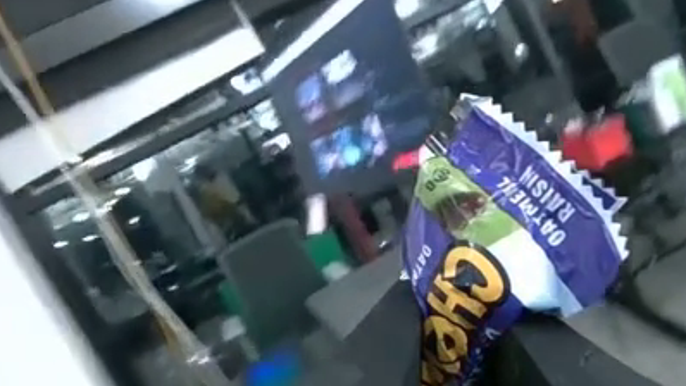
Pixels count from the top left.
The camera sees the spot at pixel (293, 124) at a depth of 47.8 in.
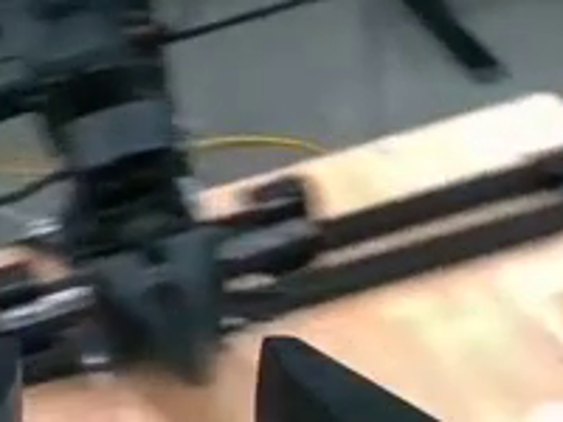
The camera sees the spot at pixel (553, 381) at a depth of 25.3 in.
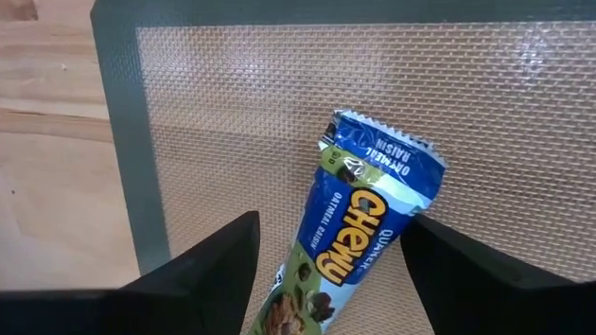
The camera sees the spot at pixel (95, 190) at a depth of 6.6 in.
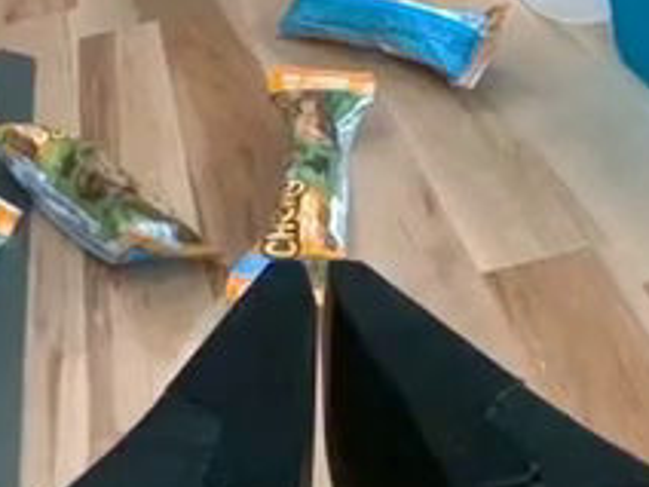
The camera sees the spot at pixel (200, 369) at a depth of 3.1 in.
